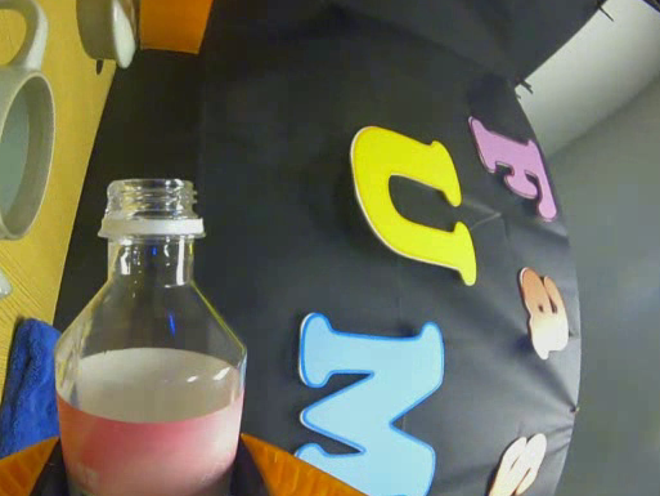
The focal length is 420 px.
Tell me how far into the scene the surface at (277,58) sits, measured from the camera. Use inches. About 27.4 in.
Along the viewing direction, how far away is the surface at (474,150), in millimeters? About 934 mm.
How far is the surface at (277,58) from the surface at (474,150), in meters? About 0.514 m.
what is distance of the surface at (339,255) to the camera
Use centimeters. About 64.4 cm.
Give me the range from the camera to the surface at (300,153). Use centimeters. About 70.5 cm.
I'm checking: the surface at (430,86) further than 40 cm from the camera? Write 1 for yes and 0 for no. 1
